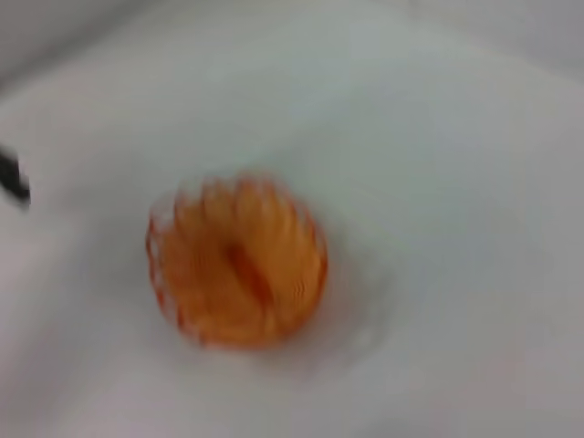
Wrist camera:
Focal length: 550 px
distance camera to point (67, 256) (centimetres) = 55.2
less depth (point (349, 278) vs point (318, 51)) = point (349, 278)
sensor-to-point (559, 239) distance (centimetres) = 41.6
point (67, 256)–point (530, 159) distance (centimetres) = 44.2
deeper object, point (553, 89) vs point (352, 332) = point (553, 89)
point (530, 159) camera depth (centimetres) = 47.0
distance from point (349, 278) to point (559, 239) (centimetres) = 16.1
